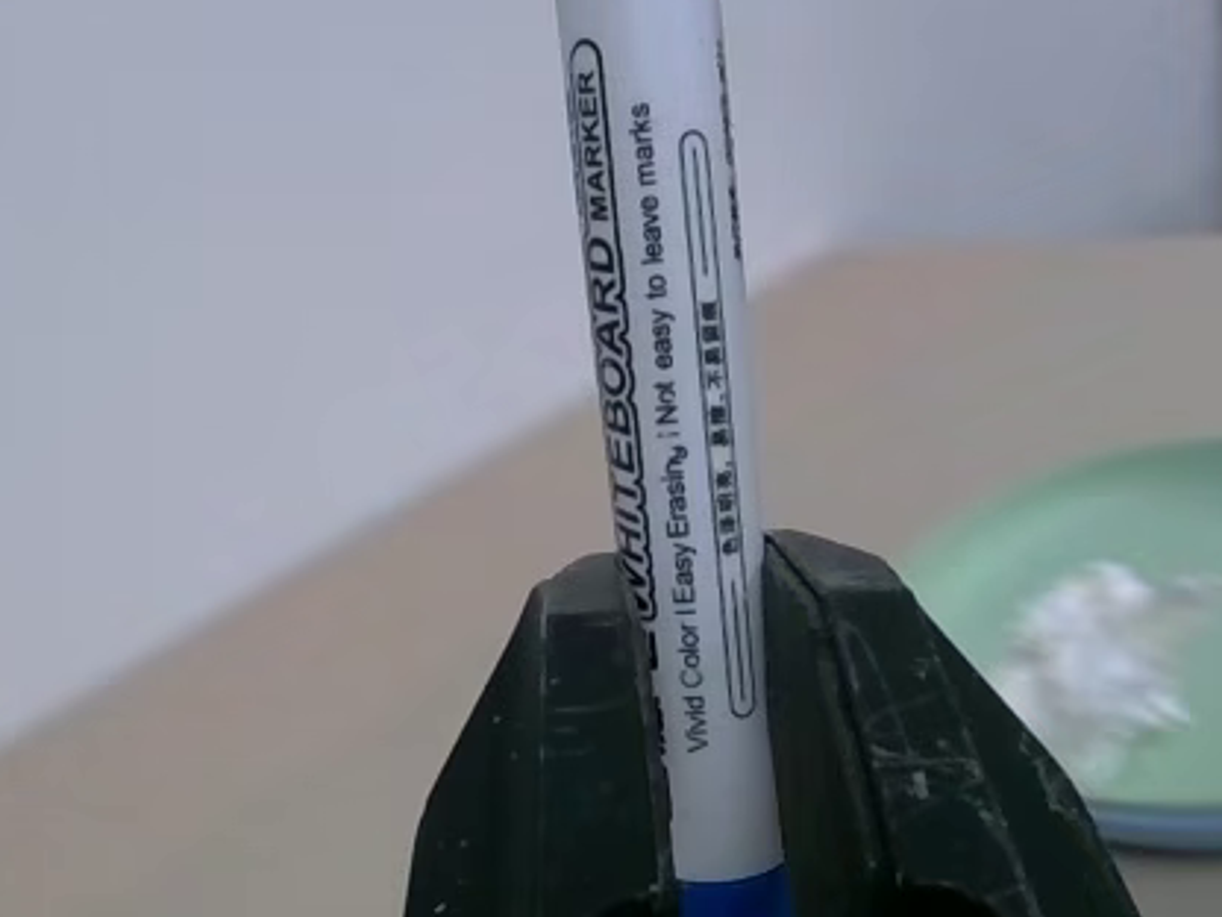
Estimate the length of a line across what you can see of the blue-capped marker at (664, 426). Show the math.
Real size ≈ 1.1 cm
Edge pixels: (603, 432), (746, 420)
Apparent size = sqrt((746 - 603)^2 + (432 - 420)^2) = 144 px
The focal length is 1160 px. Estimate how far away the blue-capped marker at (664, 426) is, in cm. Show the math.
Distance from the camera = focal length * real size / apparent size = 1160 * 1.1 / 144 = 8.9 cm
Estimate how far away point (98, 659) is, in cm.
58.3
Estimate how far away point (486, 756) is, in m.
0.070
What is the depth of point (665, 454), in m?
0.087
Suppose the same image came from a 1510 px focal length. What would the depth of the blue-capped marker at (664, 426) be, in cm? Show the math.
Distance from the camera = focal length * real size / apparent size = 1510 * 1.1 / 144 = 11.5 cm
